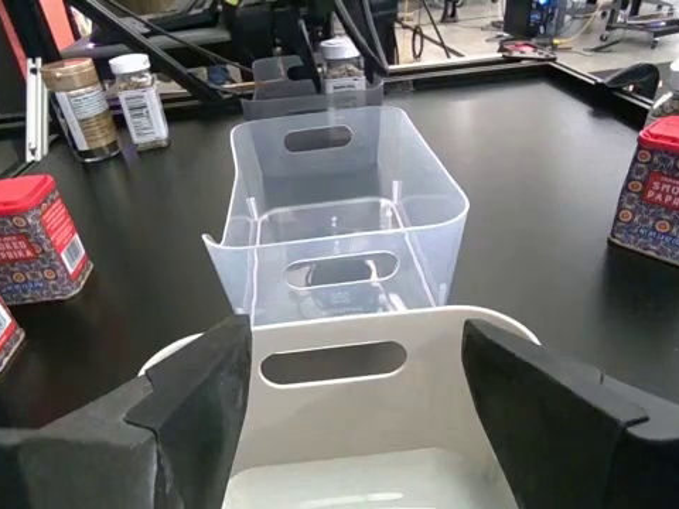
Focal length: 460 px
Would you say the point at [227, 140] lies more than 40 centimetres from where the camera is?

yes

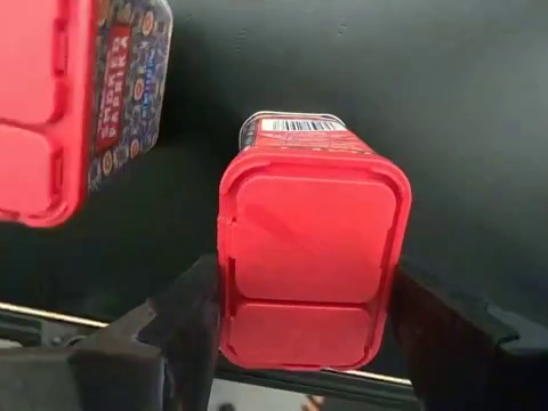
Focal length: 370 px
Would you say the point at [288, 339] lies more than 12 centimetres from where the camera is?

no

